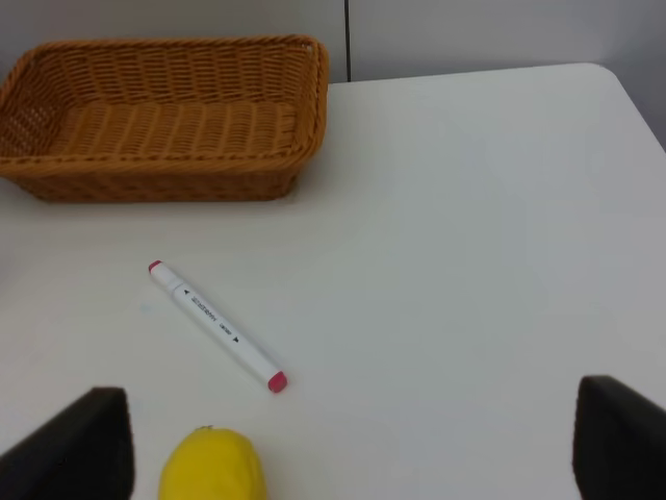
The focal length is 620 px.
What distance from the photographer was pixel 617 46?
2.143 ft

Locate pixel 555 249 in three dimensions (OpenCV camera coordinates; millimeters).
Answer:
(173, -4, 488)

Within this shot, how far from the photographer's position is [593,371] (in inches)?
16.44

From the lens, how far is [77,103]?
2.074 ft

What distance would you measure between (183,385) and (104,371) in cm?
5.8

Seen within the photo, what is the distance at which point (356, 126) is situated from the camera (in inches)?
23.71

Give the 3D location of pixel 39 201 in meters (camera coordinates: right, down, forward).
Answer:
(-0.255, -0.046, 0.553)

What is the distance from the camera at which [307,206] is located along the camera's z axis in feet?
1.752

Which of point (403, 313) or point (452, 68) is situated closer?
point (403, 313)

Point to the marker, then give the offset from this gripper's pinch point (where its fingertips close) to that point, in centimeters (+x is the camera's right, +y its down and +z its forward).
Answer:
[216, 325], offset (-8.4, 1.9, 31.6)

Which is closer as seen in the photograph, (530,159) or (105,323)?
(105,323)

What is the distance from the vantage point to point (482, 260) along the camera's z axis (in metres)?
0.484

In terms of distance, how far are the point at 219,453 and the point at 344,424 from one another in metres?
0.091

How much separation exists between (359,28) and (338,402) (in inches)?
15.63

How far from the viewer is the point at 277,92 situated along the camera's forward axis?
2.053ft

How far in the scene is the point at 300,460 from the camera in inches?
15.27

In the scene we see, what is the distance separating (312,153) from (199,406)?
20.7 cm

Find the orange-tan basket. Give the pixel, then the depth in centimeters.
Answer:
(165, 177), 49.9 centimeters

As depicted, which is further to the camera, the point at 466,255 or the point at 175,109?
the point at 175,109
